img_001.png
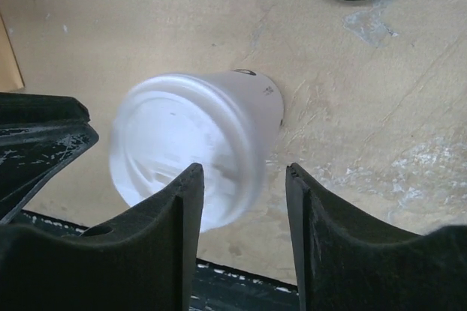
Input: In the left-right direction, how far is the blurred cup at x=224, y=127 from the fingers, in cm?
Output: left by 0.9
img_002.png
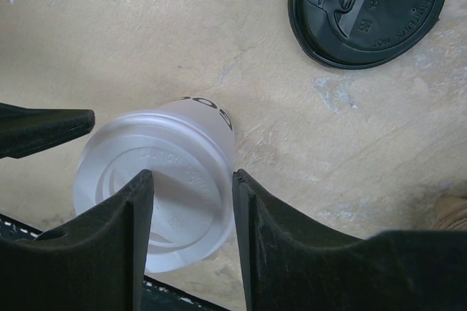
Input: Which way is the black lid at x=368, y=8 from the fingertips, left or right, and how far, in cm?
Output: right by 10.7
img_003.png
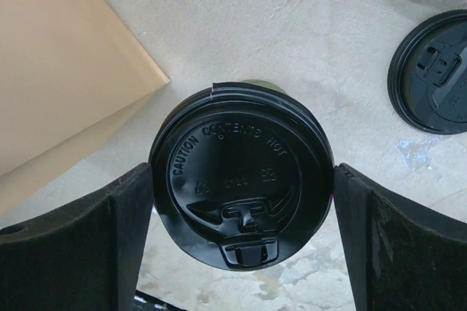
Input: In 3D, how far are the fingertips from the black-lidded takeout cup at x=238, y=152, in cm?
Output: 1.9
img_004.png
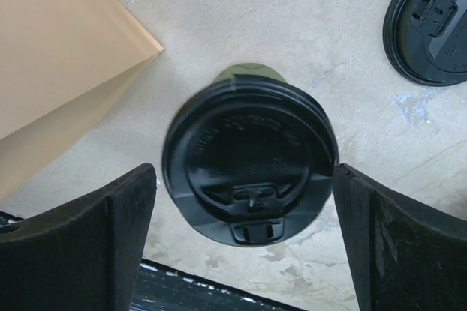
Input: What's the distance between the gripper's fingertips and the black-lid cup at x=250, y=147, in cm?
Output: 1.5
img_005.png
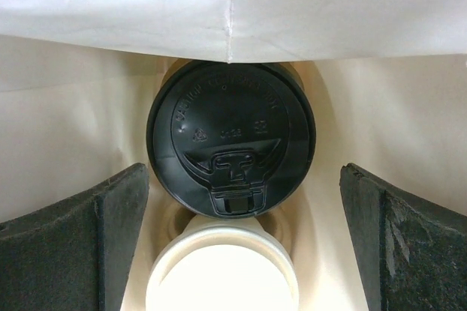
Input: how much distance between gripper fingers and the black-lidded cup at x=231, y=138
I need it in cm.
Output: 1.8
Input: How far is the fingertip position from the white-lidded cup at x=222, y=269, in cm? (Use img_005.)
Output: 6.5
